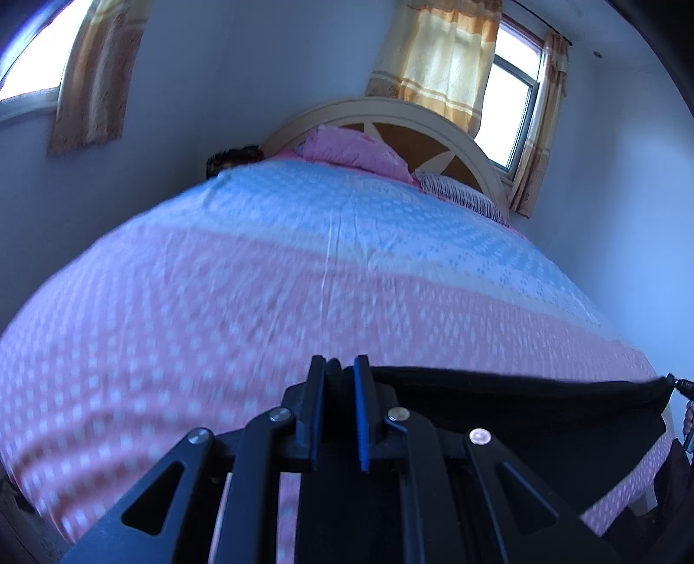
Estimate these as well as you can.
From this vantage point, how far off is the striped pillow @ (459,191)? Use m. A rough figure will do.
approximately 1.4 meters
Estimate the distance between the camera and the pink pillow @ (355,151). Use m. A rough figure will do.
approximately 1.2 meters
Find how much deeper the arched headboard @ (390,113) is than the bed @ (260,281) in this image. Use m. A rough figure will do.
approximately 1.1 meters
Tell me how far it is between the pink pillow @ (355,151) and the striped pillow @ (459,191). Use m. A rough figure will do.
approximately 0.7 meters
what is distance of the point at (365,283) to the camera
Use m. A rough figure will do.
approximately 0.3 meters
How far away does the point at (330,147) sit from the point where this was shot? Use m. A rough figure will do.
approximately 1.2 meters
